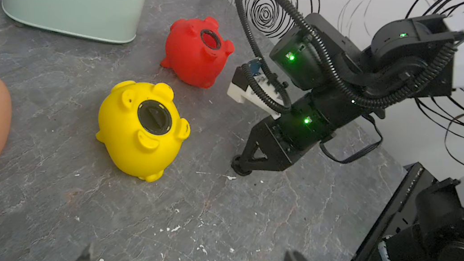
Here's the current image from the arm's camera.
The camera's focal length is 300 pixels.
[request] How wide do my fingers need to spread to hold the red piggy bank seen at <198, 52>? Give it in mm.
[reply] I'd say 110 millimeters.
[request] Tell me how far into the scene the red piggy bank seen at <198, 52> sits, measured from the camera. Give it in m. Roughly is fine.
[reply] 0.51 meters.
